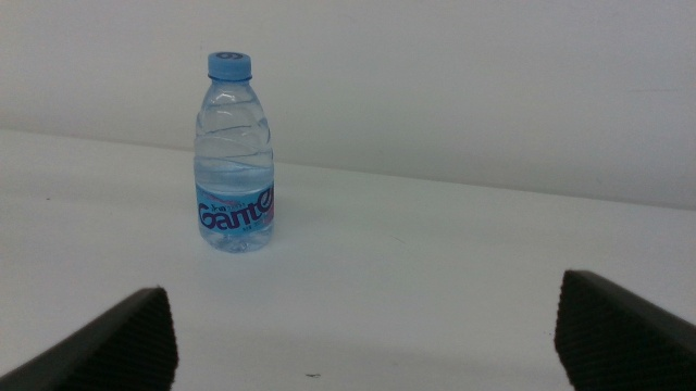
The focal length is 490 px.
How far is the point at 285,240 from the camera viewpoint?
462 millimetres

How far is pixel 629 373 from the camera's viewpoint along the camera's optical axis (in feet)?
0.30

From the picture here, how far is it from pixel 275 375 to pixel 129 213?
0.24m

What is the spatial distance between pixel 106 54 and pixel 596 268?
60.5cm

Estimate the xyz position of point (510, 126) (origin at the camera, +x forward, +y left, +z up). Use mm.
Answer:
(611, -211, 89)

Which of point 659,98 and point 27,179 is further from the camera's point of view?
point 659,98

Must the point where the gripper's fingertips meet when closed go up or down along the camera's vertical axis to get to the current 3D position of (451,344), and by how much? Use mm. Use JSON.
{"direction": "down", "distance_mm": 77}

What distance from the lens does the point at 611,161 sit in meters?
0.62

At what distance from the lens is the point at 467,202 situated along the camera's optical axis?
567 millimetres

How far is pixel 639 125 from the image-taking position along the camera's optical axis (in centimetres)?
59.6

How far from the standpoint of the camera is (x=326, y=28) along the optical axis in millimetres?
574

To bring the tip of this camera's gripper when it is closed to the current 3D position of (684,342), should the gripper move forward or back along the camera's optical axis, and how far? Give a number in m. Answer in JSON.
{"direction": "back", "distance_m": 0.031}

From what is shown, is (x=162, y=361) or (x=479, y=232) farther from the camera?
(x=479, y=232)

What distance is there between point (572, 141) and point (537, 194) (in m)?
0.08

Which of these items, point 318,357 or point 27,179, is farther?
point 27,179

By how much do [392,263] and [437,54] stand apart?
0.27m

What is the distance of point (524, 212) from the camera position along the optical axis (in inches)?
21.95

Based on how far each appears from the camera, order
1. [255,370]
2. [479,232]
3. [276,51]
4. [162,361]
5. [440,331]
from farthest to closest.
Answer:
[276,51] > [479,232] > [440,331] > [255,370] > [162,361]

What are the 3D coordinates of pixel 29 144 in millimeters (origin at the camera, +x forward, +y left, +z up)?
(580, 365, 62)

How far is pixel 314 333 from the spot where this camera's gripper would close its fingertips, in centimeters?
25.1

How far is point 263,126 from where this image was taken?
401 millimetres

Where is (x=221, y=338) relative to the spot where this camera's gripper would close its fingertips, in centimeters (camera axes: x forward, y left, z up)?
(22.8, 9.1, -6.7)

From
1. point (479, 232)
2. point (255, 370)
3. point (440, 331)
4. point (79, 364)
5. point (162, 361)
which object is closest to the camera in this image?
point (79, 364)

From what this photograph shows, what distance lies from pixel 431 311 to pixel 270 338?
13.1cm

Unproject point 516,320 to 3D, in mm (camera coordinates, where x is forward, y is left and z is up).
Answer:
(397, -141, -99)

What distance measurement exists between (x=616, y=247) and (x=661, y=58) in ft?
0.75

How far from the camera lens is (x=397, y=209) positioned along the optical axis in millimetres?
539
